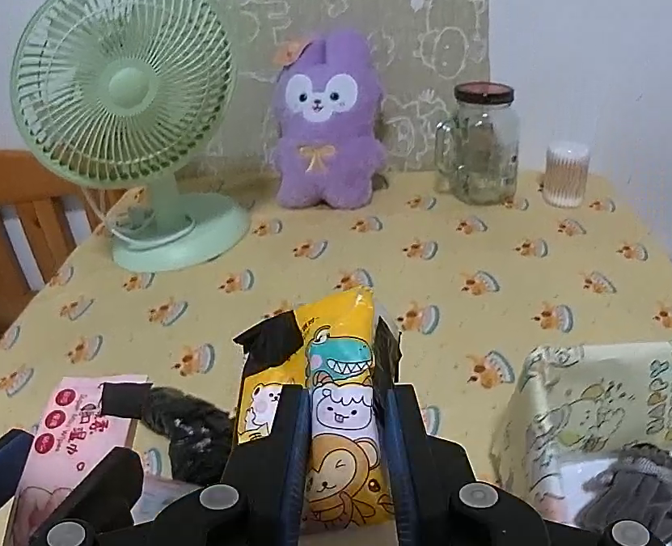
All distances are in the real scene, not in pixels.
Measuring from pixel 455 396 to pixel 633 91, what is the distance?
0.55 metres

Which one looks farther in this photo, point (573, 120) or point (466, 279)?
point (573, 120)

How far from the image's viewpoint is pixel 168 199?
553 millimetres

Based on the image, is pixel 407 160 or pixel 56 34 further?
pixel 407 160

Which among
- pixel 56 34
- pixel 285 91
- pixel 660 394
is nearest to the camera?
pixel 660 394

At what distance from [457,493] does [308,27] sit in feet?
2.09

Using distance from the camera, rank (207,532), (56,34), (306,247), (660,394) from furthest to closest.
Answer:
1. (306,247)
2. (56,34)
3. (660,394)
4. (207,532)

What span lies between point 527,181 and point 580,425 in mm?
469

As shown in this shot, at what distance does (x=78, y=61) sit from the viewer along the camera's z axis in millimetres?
362

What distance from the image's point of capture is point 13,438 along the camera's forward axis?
5.30 inches

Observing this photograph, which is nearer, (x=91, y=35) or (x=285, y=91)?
(x=91, y=35)

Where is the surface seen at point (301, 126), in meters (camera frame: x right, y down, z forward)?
(-0.042, -0.174, 0.577)

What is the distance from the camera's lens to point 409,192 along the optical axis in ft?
2.07

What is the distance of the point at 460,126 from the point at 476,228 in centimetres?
12.3

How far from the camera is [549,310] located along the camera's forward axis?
1.322 ft

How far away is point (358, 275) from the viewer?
1.574ft

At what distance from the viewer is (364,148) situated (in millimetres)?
583

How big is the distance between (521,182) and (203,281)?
0.43 m

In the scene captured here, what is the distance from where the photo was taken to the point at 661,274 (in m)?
0.43

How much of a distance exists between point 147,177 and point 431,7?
409 mm

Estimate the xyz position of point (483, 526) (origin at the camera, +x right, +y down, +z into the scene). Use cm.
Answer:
(2.3, 4.0, 6.8)

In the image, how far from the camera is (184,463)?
281 millimetres

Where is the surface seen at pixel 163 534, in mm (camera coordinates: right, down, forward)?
(-26, 40, 65)
